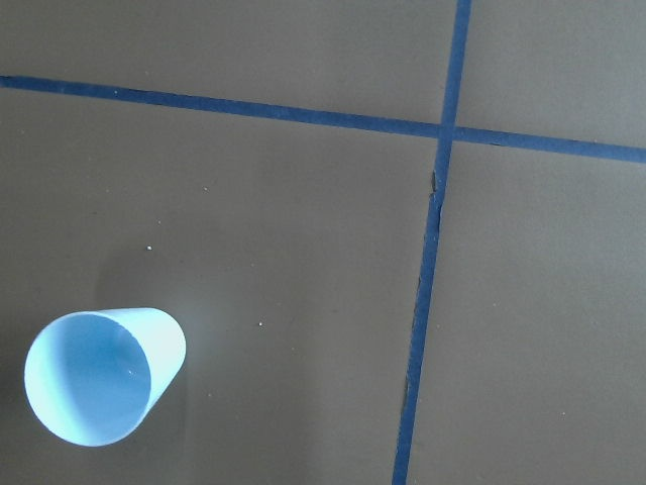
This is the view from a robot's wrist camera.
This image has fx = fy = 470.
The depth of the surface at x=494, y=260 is 33.5 centimeters.
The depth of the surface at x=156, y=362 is 27.4 centimeters.
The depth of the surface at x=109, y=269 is 35.1 centimeters.
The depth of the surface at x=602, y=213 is 33.0 centimeters.
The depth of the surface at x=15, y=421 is 35.7 centimeters.
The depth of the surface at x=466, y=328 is 33.6 centimeters.
